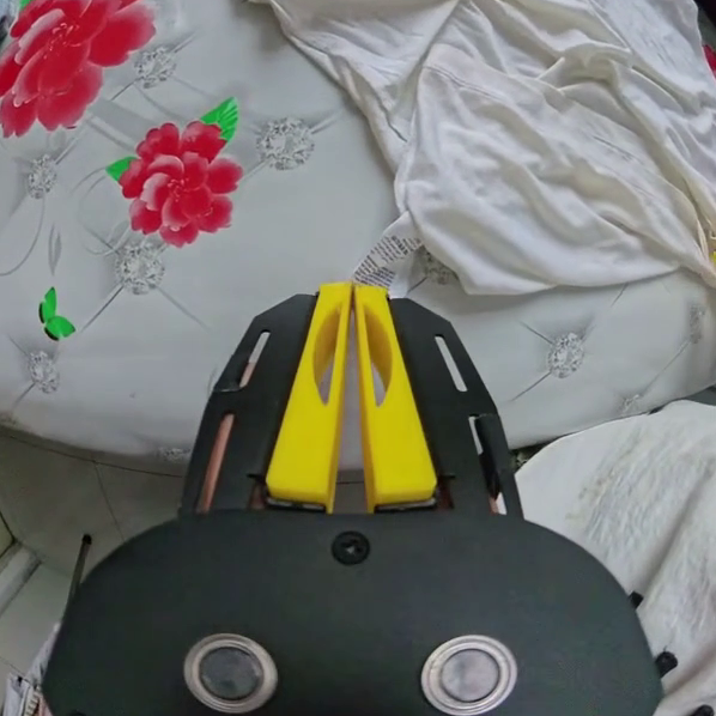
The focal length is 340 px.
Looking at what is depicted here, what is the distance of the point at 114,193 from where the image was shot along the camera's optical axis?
0.636 feet

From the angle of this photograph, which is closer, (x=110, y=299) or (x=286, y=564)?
(x=286, y=564)

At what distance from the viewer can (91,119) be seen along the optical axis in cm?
17.3

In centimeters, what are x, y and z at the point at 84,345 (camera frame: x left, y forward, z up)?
(22.0, 22.1, -0.1)

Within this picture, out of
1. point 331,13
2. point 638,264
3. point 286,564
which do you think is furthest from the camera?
point 638,264

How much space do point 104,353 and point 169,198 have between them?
13.2cm

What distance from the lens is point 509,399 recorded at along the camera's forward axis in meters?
0.27

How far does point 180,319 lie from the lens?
8.79 inches

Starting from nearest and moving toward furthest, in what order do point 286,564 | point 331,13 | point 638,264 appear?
point 286,564, point 331,13, point 638,264

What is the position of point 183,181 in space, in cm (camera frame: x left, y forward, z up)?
(12.7, 19.8, 12.1)

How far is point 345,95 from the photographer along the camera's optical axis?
193 mm

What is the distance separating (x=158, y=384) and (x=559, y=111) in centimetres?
40.3

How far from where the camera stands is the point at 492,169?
212 mm

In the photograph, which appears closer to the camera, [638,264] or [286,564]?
[286,564]

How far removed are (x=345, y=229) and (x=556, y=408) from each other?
244 mm

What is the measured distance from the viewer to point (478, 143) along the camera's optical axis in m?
0.21

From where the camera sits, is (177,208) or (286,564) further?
(177,208)

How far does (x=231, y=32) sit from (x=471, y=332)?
0.30m

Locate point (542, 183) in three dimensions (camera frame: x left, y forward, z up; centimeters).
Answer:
(-15.1, 22.0, 13.3)

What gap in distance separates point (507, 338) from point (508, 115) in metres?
0.18

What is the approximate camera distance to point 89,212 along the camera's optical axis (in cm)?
19.5

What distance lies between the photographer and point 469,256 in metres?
0.22

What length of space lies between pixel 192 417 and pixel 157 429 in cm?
3.7
